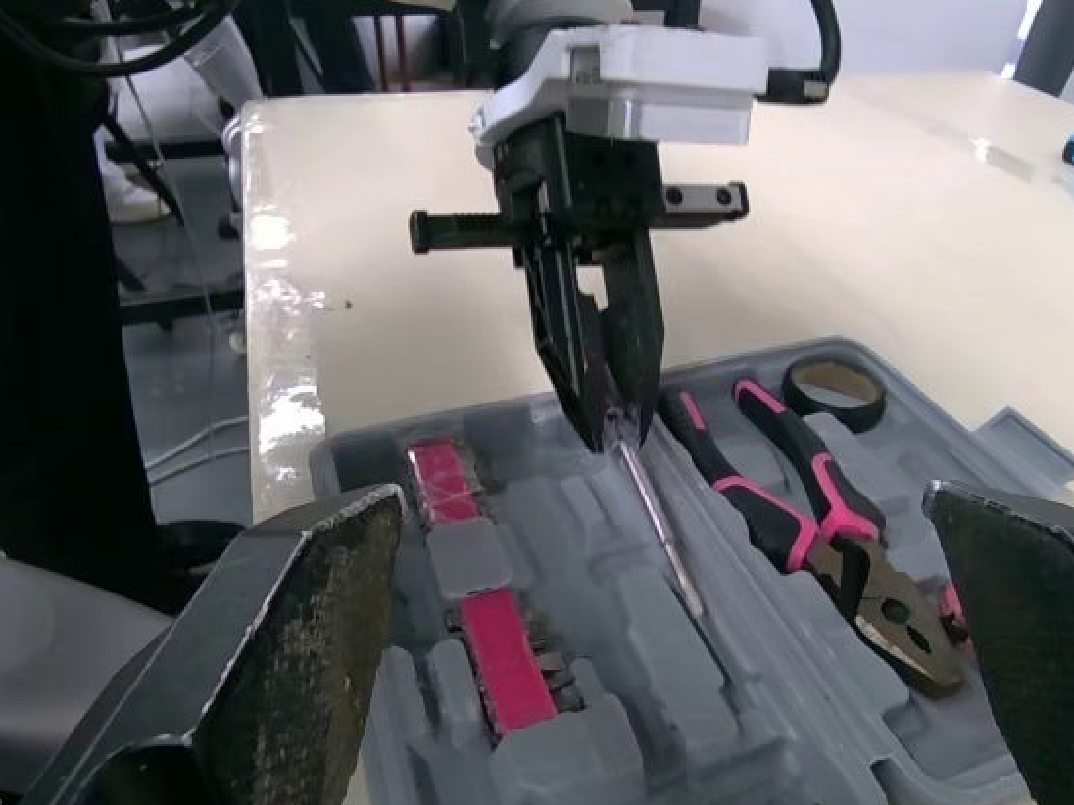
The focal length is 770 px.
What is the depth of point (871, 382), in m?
0.32
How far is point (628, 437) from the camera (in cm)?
26.2
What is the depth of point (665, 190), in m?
0.25
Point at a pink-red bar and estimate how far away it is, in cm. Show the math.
Pixel: (516, 686)
Endpoints: (479, 669), (530, 650)
Span in the image = sqrt((530 - 479)**2 + (669 - 650)**2) = 54 px
Physical span ~ 1.5 cm
Depth = focal length * physical span / span in the image = 770 * 1.5 / 54 = 21.4 cm
